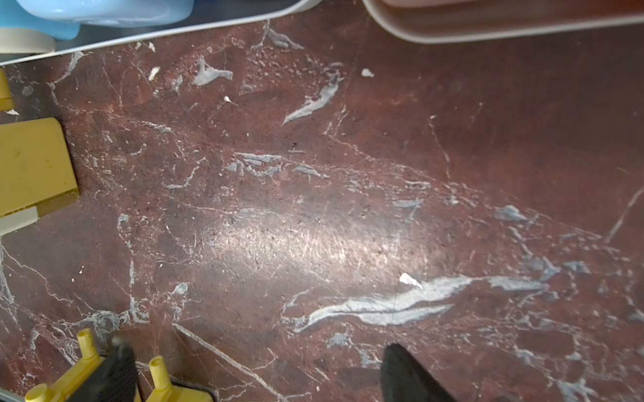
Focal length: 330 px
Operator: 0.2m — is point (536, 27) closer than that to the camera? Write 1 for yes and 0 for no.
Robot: 1
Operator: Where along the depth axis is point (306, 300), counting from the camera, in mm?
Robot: About 207mm
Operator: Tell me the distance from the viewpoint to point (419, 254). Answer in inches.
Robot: About 7.2in
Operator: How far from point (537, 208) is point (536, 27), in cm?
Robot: About 8.3cm
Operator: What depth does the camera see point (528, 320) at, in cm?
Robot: About 18.3cm
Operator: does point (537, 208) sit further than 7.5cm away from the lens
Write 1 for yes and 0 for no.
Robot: 1
